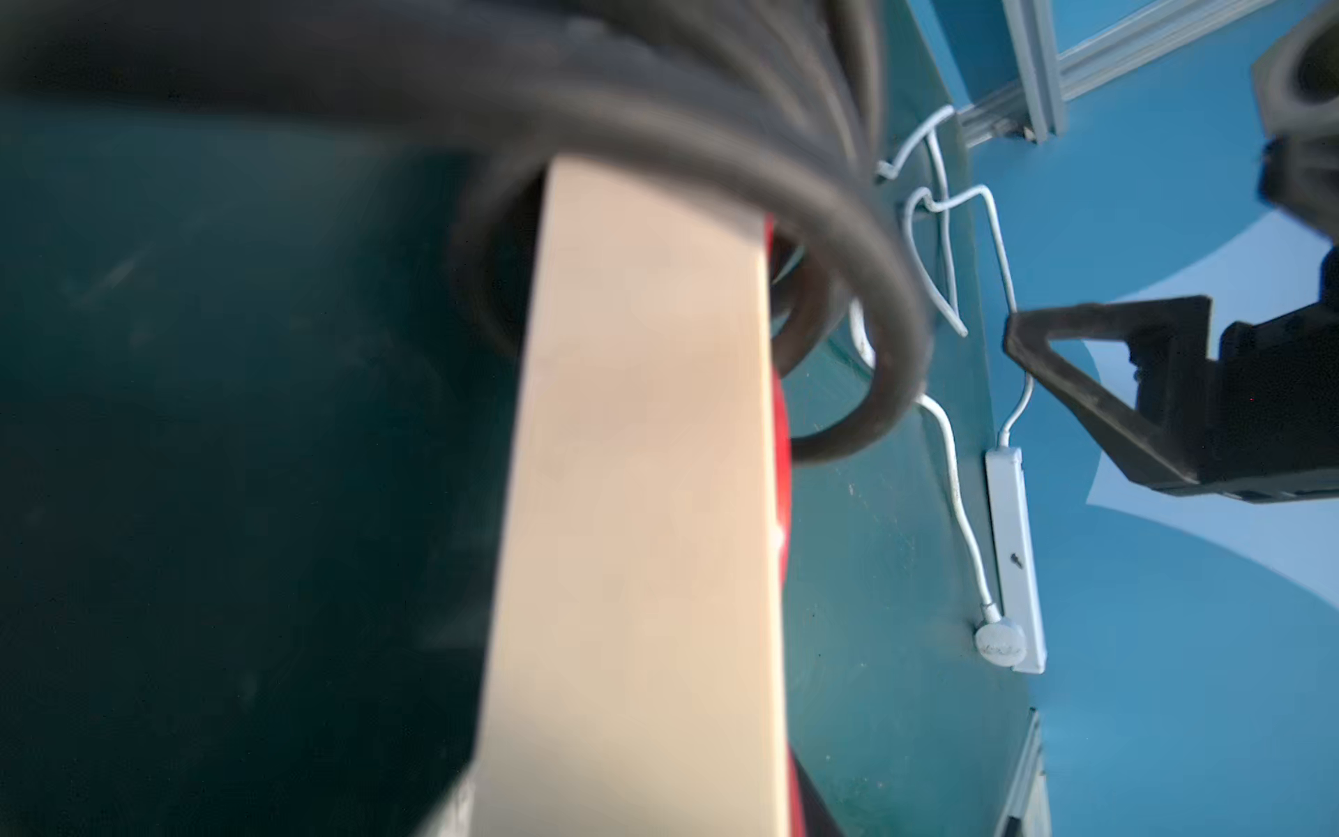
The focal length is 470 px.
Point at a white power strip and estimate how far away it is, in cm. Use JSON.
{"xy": [1006, 486], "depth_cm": 47.2}
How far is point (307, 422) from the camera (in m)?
0.079
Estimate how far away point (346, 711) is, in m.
0.080
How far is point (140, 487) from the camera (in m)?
0.065
